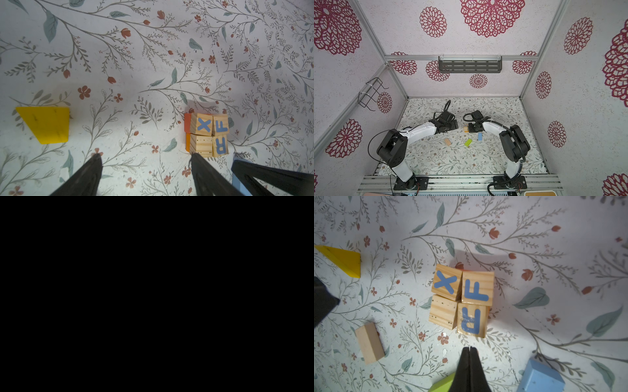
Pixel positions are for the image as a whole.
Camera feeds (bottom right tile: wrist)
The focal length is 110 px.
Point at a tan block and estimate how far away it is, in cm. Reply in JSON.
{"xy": [369, 343], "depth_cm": 17.8}
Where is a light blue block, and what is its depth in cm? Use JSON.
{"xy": [539, 377], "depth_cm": 10.5}
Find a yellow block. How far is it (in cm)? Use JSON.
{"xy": [342, 260], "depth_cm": 17.2}
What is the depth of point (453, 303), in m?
0.111
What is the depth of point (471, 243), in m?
0.131
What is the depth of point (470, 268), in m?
0.134
